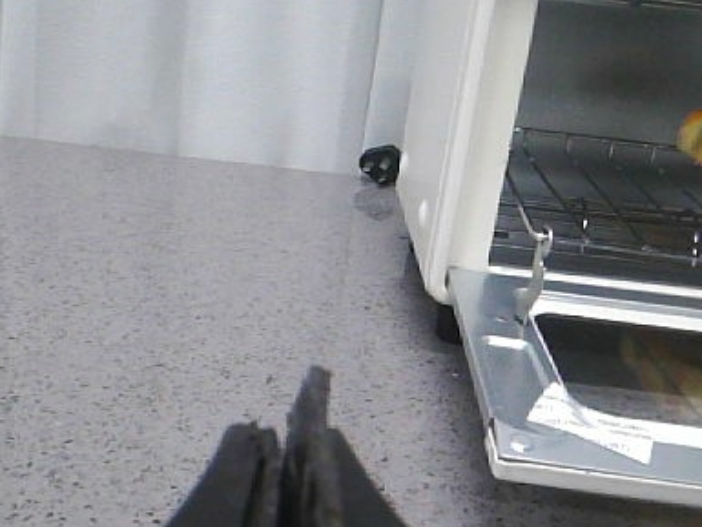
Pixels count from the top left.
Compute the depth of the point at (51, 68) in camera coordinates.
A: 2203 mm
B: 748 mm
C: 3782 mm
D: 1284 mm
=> B: 748 mm
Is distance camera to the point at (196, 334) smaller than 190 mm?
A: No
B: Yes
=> A: No
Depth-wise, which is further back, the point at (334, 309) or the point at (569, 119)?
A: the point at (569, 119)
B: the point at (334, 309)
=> A: the point at (569, 119)
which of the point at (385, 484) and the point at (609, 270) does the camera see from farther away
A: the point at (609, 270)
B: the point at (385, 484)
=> A: the point at (609, 270)
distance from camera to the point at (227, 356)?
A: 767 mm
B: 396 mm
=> B: 396 mm
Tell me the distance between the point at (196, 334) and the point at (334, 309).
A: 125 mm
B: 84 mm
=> B: 84 mm
